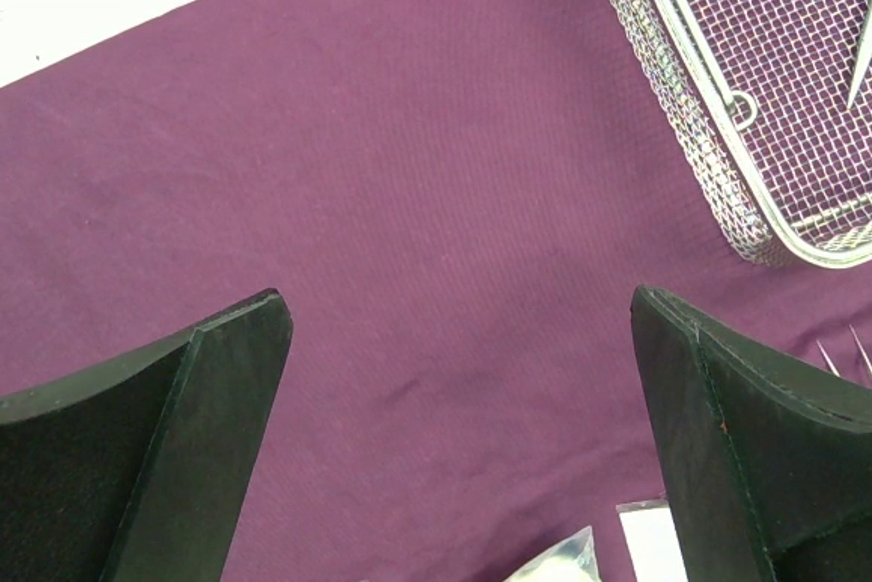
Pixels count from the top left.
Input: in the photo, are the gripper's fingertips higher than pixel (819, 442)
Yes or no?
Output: yes
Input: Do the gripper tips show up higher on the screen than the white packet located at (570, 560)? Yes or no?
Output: yes
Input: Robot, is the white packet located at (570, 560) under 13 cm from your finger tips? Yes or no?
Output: no
